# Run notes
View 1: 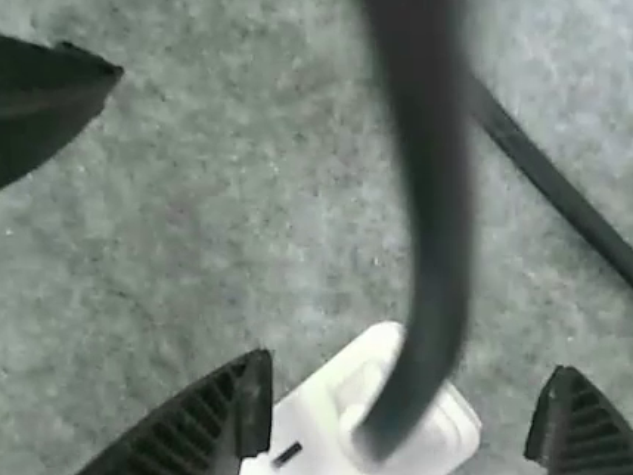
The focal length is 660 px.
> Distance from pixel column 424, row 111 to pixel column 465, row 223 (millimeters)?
About 24 mm apart.
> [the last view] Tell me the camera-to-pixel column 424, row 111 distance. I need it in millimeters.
About 131 mm.
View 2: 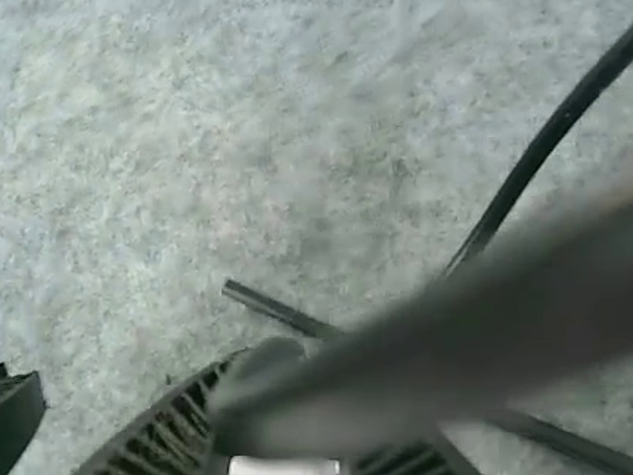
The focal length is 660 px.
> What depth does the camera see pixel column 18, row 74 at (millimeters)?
Roughly 314 mm.
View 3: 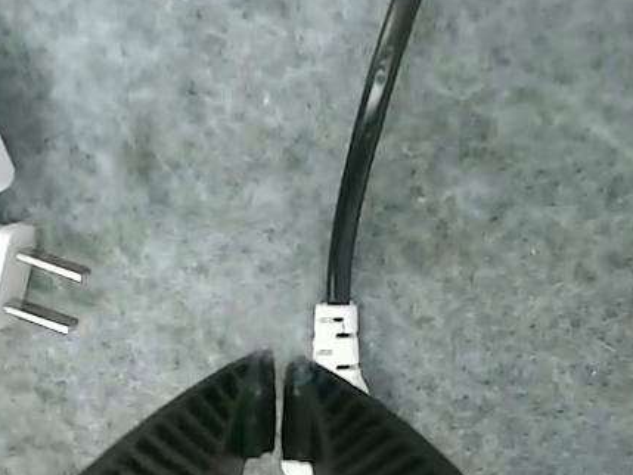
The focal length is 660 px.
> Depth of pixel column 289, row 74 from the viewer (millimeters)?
It's 144 mm away.
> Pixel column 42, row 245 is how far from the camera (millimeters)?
The depth is 153 mm.
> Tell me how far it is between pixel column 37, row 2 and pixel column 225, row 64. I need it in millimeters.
roughly 41 mm
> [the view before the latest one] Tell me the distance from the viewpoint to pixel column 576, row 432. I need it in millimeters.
Maybe 155 mm.
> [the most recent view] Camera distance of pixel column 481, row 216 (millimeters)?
The camera is 147 mm from pixel column 481, row 216.
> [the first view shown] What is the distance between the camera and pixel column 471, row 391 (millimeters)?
140 mm from the camera.
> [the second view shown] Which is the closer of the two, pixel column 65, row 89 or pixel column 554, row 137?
Pixel column 554, row 137 is closer to the camera.
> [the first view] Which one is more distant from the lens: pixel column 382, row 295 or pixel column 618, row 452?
It would be pixel column 382, row 295.
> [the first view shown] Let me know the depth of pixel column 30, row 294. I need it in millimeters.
The depth is 142 mm.
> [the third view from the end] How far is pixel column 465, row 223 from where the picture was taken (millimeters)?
134 mm or so.
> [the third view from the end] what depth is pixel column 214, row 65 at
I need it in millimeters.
Around 133 mm.
